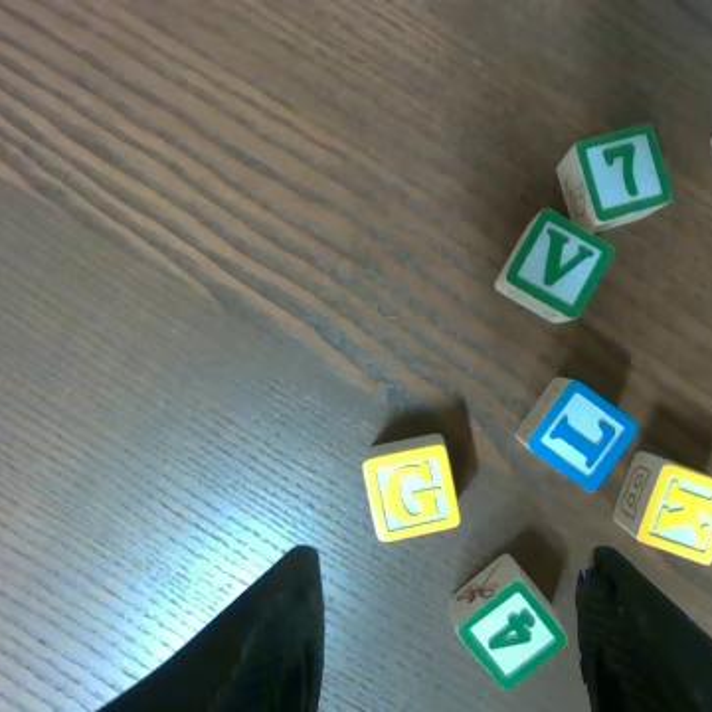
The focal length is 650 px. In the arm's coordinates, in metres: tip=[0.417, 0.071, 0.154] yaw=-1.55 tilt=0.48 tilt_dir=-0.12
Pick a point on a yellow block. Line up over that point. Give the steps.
Yellow block: at (693, 501)
Where the gripper would land: (415, 459)
Offset right in the picture ≈ 0.100 m
Offset up in the picture ≈ -0.016 m
Picture right, in the arm's axes = (cos(yaw), sin(yaw)) = (cos(-1.55), sin(-1.55)) = (0.021, -1.000)
Picture up, in the arm's axes = (-sin(yaw), cos(yaw)) = (1.000, 0.021)
Move = offset right · picture right + offset up · picture up = 0.100 · (0.021, -1.000) + (-0.016) · (1.000, 0.021) = (-0.014, -0.100) m
New position = tip + move = (0.417, 0.071) + (-0.014, -0.100) = (0.403, -0.029) m
Distance to move = √((-0.014)² + (-0.100)²) = 0.101 m
Already lined up (within 0.02 m)? 0.101 ≥ 0.02, so no
